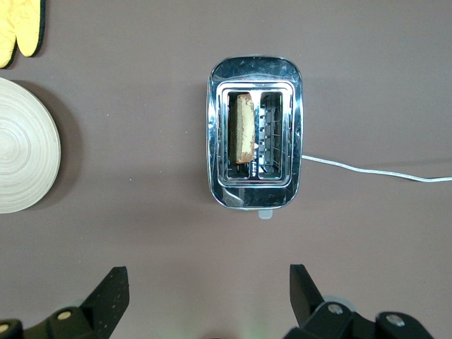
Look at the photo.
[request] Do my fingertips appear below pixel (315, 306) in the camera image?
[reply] no
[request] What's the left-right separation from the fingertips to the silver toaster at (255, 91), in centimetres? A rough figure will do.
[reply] 6 cm to the right
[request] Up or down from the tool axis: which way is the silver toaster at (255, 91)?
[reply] up
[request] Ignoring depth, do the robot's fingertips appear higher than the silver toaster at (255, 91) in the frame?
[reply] no
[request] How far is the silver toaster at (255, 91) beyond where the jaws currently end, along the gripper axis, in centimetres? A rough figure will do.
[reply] 29 cm
